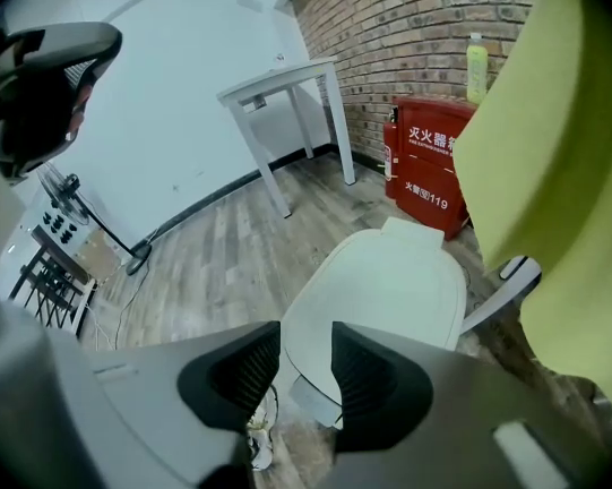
How much distance separates the camera from pixel x=396, y=240? In inches, please. A rough figure will do. Digits only. Answer: 10
How far apart, point to point, are pixel x=269, y=97 and pixel x=276, y=233? In inches, please. A rough figure will do. Digits only. Answer: 48
Pixel x=276, y=233 — depth? In inches, please. A rough figure will do. Digits only. Answer: 38
Farther one, pixel x=328, y=199 or pixel x=422, y=231? Answer: pixel x=328, y=199
